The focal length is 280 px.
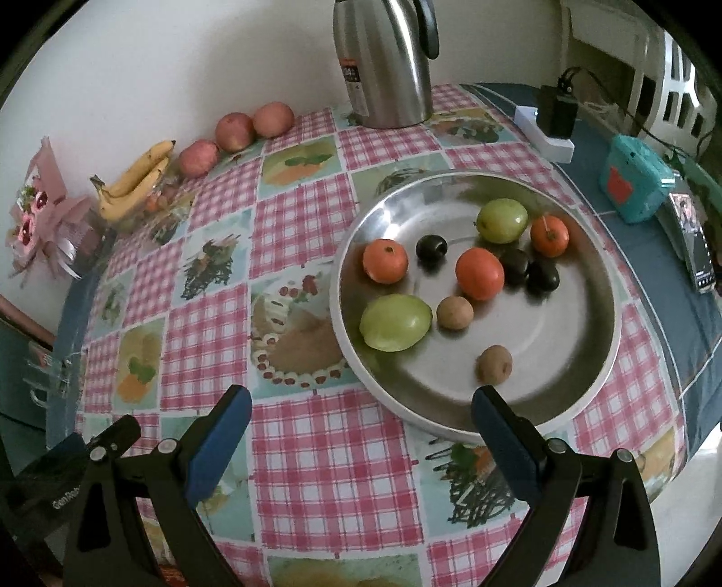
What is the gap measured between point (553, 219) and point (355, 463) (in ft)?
0.838

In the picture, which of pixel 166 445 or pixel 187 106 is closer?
pixel 166 445

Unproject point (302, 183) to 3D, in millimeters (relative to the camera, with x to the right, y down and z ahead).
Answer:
(-74, -164, 325)

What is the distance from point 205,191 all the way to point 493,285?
450mm

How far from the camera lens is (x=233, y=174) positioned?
0.382 m

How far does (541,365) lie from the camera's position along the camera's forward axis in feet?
0.577

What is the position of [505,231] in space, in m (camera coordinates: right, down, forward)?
(0.122, -0.066, 0.203)

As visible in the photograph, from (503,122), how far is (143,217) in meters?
0.679

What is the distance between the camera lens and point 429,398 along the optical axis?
180mm

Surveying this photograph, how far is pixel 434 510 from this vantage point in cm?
14.8

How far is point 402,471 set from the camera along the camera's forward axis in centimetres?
16.7

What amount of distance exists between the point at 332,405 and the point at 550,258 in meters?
0.231

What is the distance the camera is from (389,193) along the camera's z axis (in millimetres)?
236

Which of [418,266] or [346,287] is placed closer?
[346,287]

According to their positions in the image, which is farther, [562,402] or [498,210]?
[498,210]

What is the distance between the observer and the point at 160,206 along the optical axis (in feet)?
1.328

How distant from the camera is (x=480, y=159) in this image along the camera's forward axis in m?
0.282
